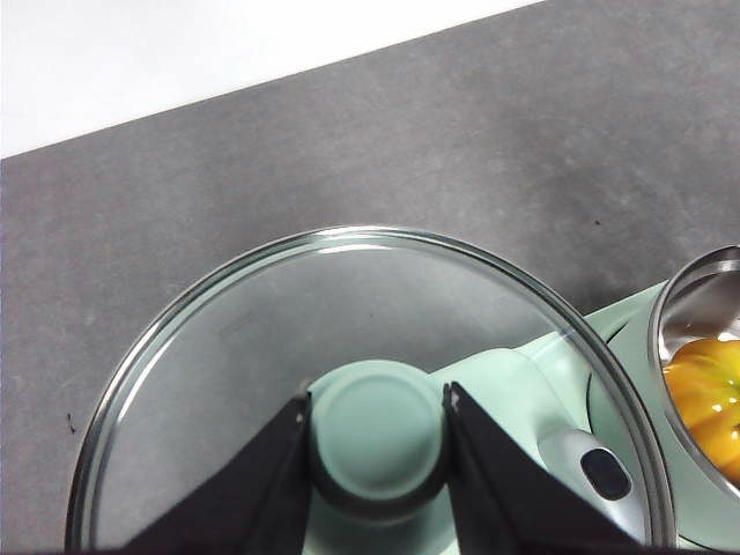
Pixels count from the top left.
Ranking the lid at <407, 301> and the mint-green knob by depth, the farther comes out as the lid.
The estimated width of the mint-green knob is 1.0in.
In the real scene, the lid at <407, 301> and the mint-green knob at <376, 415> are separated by 12.3in, point to point.
